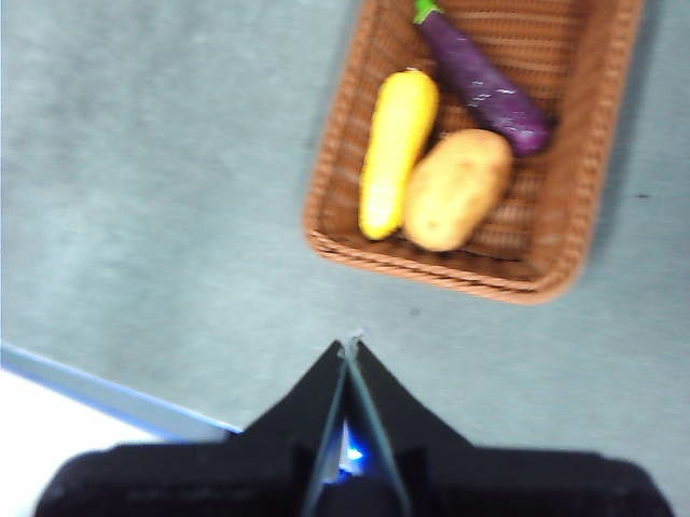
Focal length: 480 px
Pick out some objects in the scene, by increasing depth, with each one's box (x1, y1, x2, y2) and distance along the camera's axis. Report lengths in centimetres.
brown potato: [404, 129, 512, 252]; 32.3 cm
purple eggplant: [414, 0, 550, 156]; 34.0 cm
yellow squash: [359, 70, 439, 240]; 35.9 cm
brown wicker basket: [304, 0, 644, 304]; 38.0 cm

